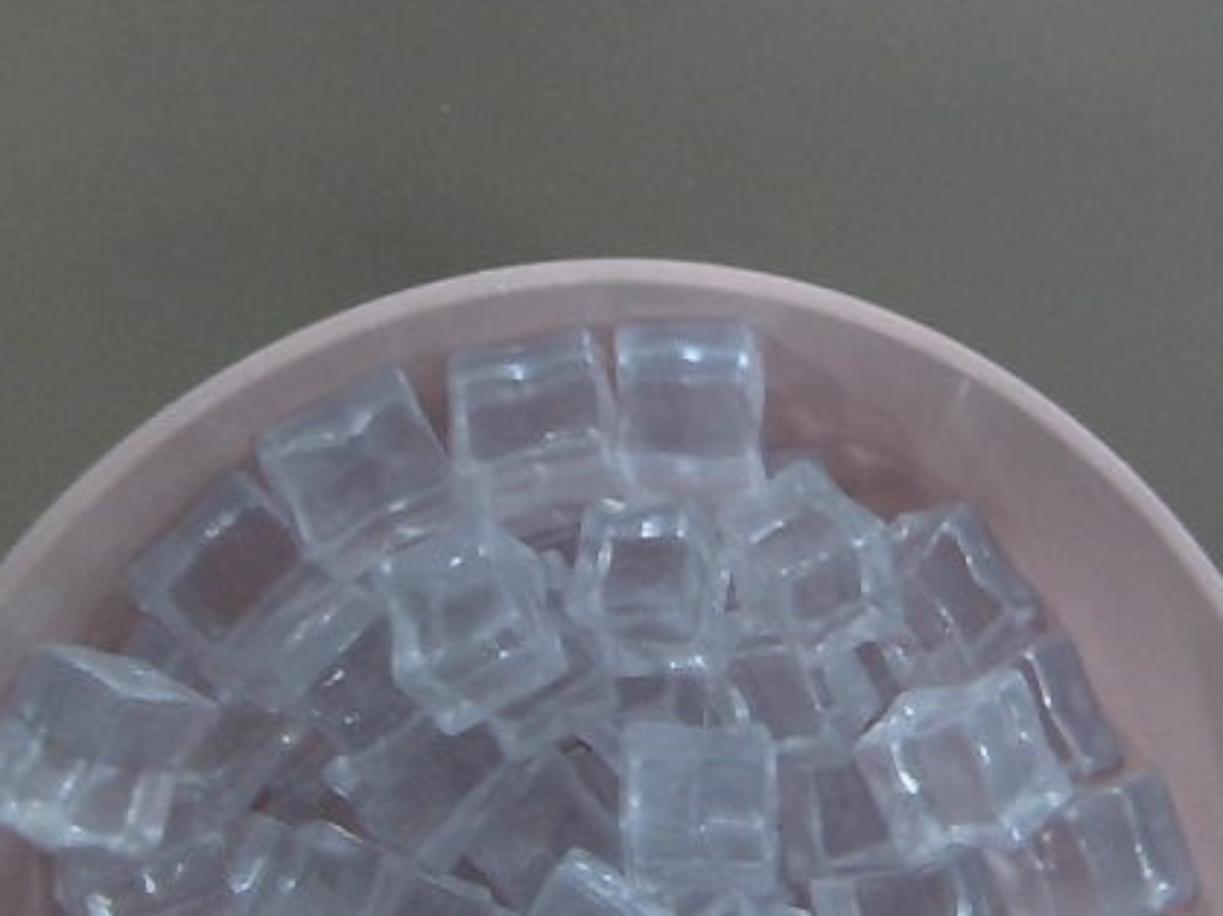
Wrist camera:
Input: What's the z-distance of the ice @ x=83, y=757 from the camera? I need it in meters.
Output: Around 0.185 meters.
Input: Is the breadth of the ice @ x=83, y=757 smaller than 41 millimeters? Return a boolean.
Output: true
